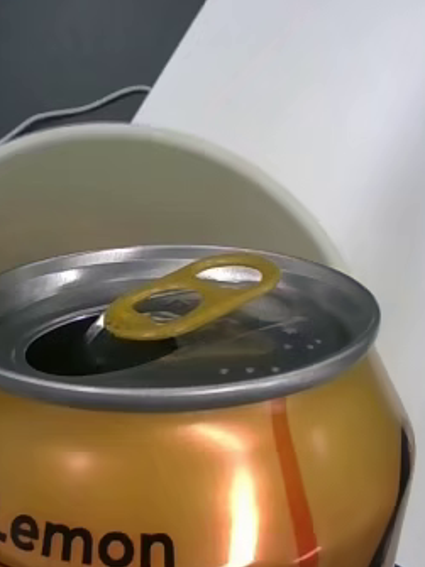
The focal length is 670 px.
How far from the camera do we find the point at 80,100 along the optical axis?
137.3cm

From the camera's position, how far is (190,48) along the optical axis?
566 mm

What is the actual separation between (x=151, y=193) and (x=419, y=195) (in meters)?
0.32

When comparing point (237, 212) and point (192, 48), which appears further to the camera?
point (192, 48)

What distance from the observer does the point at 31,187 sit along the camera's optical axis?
295 mm

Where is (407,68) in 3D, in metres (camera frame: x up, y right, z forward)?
(0.183, 0.166, 0.598)

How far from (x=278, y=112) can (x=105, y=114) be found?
87.8cm

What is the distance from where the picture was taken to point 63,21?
141.6cm

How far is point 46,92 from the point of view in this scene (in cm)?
136.7

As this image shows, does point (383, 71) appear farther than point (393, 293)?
Yes

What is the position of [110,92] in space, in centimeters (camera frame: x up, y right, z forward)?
(38.8, -20.9, 138.9)

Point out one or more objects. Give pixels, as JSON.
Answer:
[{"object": "can", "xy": [170, 515]}]

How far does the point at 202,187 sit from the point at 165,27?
4.099 feet

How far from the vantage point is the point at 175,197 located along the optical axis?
31.6 cm

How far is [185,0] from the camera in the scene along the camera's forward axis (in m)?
1.48

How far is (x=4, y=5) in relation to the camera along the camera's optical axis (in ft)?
4.61

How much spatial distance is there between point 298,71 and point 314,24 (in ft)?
0.16
